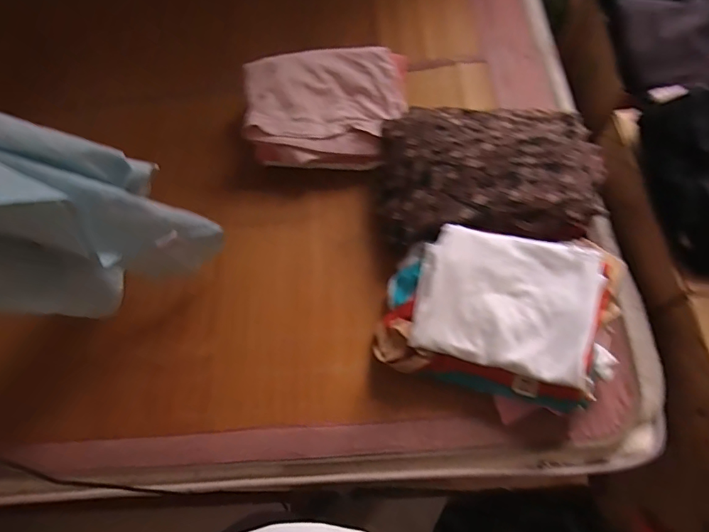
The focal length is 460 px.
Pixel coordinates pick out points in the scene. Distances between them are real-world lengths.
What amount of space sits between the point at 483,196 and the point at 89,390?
2.269ft

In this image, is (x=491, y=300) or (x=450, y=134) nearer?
(x=491, y=300)

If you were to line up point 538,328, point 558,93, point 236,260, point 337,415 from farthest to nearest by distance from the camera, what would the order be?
point 558,93 → point 236,260 → point 337,415 → point 538,328

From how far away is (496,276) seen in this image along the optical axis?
64.3cm

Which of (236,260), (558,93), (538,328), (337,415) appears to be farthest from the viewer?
(558,93)

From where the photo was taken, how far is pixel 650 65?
77.9 cm

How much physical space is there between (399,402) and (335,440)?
108 millimetres

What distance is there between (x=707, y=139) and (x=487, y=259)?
0.335m

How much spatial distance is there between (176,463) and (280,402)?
0.551ft

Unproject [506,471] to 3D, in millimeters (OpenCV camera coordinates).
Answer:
(216, 290, 656)

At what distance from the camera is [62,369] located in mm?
754

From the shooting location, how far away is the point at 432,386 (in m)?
0.681

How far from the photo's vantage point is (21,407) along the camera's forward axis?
741mm

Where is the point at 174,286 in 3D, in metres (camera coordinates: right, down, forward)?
(-0.288, 0.032, 0.742)

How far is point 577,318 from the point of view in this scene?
0.594m

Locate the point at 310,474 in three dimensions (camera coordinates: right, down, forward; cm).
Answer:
(-6.3, 29.8, 66.3)

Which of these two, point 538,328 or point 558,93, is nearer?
point 538,328

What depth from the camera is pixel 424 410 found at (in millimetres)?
674

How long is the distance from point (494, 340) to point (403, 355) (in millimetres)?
124

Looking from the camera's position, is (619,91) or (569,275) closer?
(569,275)

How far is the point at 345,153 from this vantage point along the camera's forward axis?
0.820 m

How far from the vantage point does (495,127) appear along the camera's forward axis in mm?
729

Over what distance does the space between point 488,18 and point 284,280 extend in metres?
0.706
